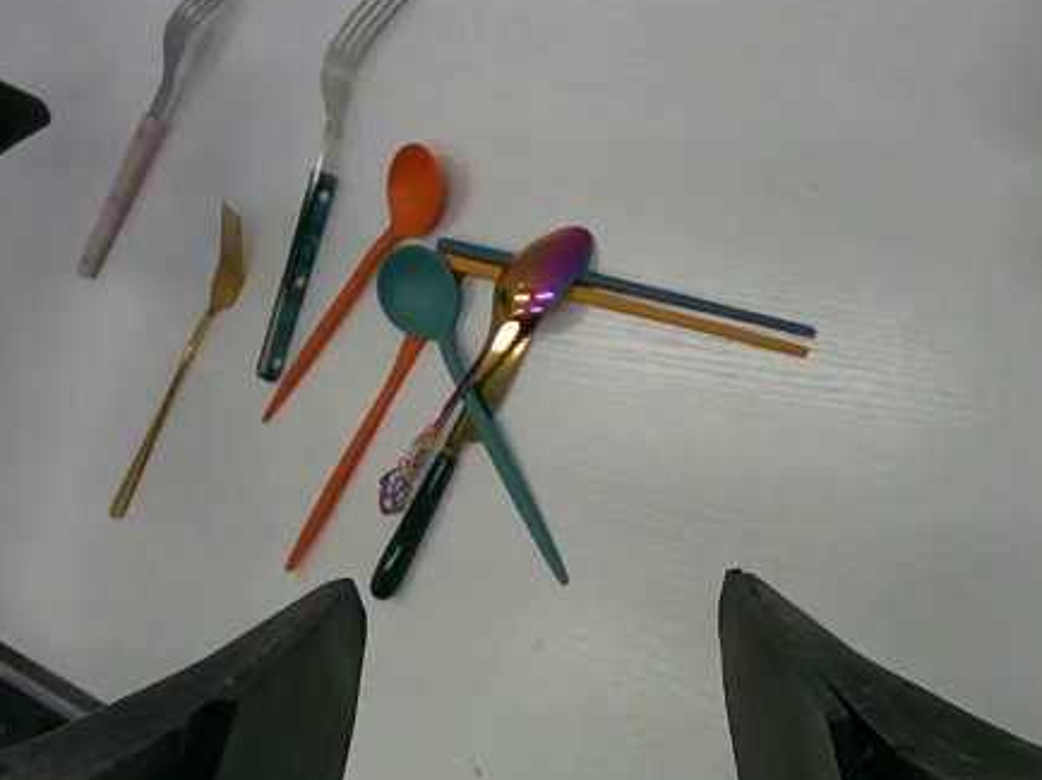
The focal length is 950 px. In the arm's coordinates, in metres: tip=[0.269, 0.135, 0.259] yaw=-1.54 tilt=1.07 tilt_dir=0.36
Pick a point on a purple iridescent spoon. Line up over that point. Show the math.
Purple iridescent spoon: pixel (534, 284)
Going straight down, the gripper lands at: (896, 577)
Error right in the picture ≈ -0.142 m
Error up in the picture ≈ 0.128 m
Picture right, in the arm's axes = (cos(yaw), sin(yaw)) = (cos(-1.54), sin(-1.54)) = (0.031, -1.000)
Picture up, in the arm's axes = (-sin(yaw), cos(yaw)) = (1.000, 0.031)
Move = error right * picture right + error up * picture up = -0.142 * (0.031, -1.000) + 0.128 * (1.000, 0.031) = (0.124, 0.146) m
Target = tip + move = (0.269, 0.135) + (0.124, 0.146) = (0.393, 0.281) m
Distance to move = sqrt(0.124^2 + 0.146^2) = 0.192 m
Lined up before the move (within 0.02 m)? 0.192 >= 0.02, so no
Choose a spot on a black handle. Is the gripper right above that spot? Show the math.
Black handle: pixel (320, 195)
Going straight down, the gripper lands at: (896, 577)
Error right in the picture ≈ -0.274 m
Error up in the picture ≈ 0.200 m
Picture right, in the arm's axes = (cos(yaw), sin(yaw)) = (cos(-1.54), sin(-1.54)) = (0.031, -1.000)
Picture up, in the arm's axes = (-sin(yaw), cos(yaw)) = (1.000, 0.031)
Move = error right * picture right + error up * picture up = -0.274 * (0.031, -1.000) + 0.200 * (1.000, 0.031) = (0.192, 0.280) m
Target = tip + move = (0.269, 0.135) + (0.192, 0.280) = (0.461, 0.415) m
Distance to move = sqrt(0.192^2 + 0.280^2) = 0.340 m
Lined up (within 0.02 m)? 0.340 >= 0.02, so no
